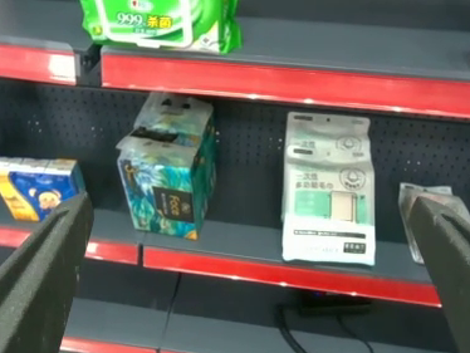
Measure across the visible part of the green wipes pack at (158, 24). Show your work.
True size ≈ 19.0 cm
Edge pixels: (83, 24), (235, 24)
Size in the image = 235 - 83 = 152 px
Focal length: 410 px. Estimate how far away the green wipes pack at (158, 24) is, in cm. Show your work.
Distance = focal length · true size / size in the image = 410 · 19.0 / 152 = 51.2 cm
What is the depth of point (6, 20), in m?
0.554
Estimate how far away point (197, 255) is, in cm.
79.1
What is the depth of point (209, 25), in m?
0.479
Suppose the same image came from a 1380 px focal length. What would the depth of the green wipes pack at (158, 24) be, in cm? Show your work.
Distance = focal length · true size / size in the image = 1380 · 19.0 / 152 = 172.5 cm
